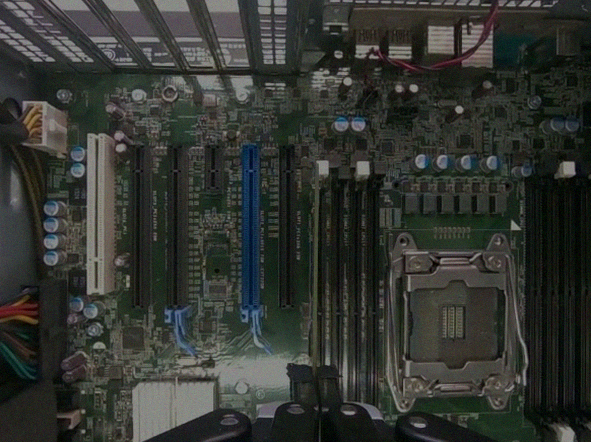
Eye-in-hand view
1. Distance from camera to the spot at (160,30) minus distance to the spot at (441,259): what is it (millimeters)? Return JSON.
{"result_mm": -46}
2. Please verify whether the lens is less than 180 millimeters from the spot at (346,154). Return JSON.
{"result": false}
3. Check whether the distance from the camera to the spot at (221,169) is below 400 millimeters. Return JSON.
{"result": true}
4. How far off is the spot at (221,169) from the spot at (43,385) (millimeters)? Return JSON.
{"result_mm": 143}
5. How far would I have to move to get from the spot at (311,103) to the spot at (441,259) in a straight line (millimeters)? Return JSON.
{"result_mm": 118}
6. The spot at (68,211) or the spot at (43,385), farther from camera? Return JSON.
{"result": "spot at (68,211)"}
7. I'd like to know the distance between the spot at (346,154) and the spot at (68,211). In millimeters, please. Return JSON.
{"result_mm": 163}
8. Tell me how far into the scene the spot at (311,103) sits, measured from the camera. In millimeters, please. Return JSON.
{"result_mm": 234}
